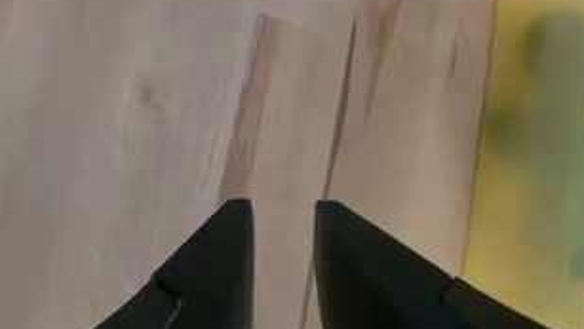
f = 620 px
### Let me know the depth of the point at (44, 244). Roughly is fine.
around 20cm

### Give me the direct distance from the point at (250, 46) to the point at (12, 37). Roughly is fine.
around 9cm

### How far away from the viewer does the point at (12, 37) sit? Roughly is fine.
around 20cm

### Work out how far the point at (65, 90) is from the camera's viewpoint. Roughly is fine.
around 20cm

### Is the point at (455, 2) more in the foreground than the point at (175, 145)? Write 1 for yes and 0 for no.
0

